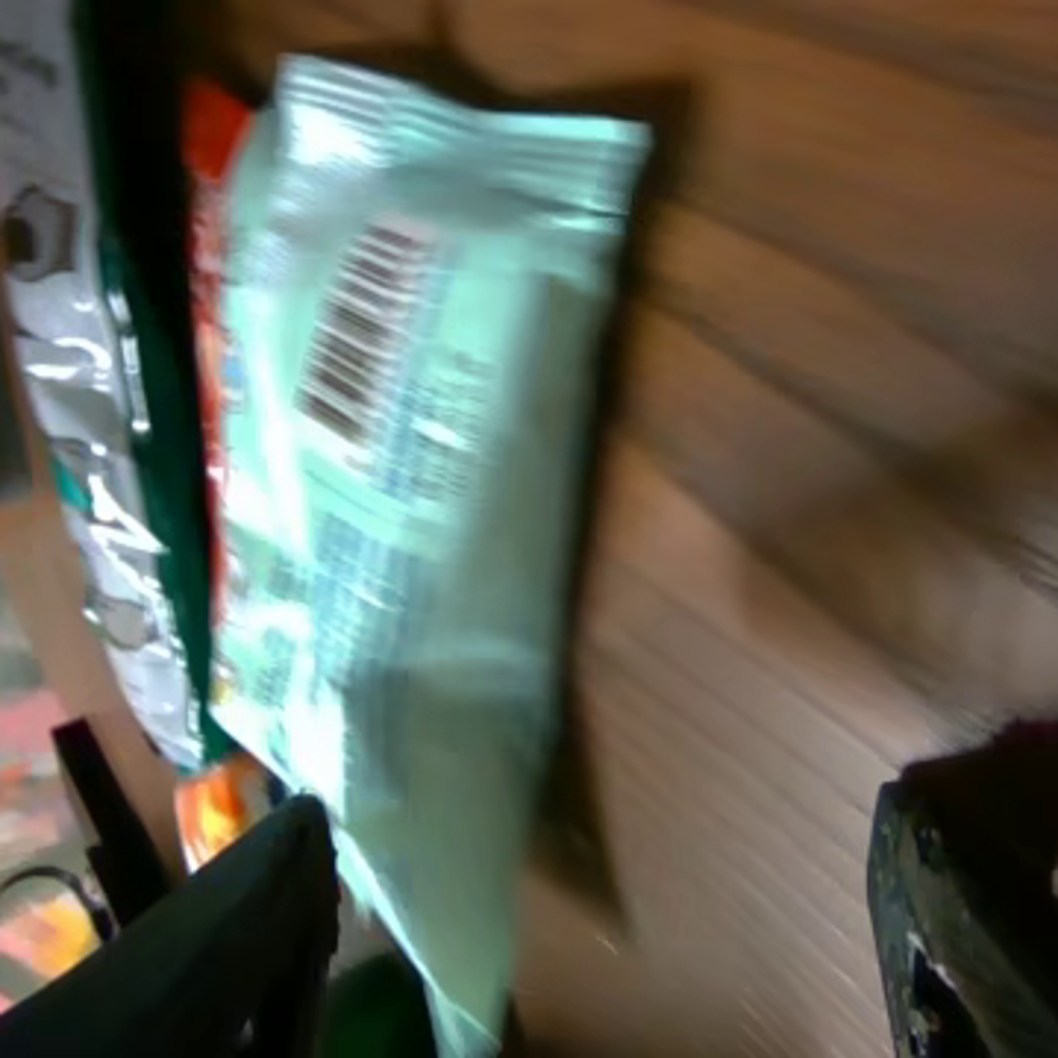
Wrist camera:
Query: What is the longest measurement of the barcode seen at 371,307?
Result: 1.0in
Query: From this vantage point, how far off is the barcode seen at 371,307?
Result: 4.1in
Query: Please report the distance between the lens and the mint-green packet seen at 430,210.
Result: 4.0in
